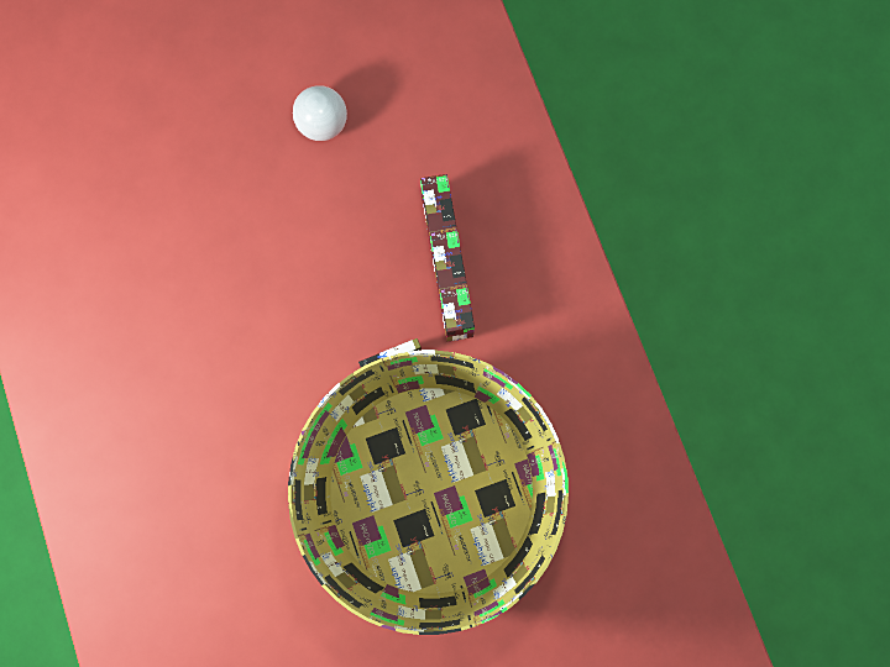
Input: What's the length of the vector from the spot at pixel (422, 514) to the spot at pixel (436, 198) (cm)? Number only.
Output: 32
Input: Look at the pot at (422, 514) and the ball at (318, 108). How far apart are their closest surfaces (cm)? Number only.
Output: 27
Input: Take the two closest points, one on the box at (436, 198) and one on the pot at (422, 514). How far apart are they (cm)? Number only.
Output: 4
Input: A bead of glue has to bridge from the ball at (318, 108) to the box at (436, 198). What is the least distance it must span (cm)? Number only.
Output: 11
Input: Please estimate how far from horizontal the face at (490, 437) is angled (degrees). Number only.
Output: 0
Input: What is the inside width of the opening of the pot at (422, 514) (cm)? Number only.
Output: 23
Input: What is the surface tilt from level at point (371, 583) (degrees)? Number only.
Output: 79
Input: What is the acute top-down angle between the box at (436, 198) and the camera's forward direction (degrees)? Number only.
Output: 8
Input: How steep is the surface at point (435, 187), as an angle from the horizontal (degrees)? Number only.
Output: 0
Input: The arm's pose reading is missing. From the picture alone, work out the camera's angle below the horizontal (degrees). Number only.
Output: 80
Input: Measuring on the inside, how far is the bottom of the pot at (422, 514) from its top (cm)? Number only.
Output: 14
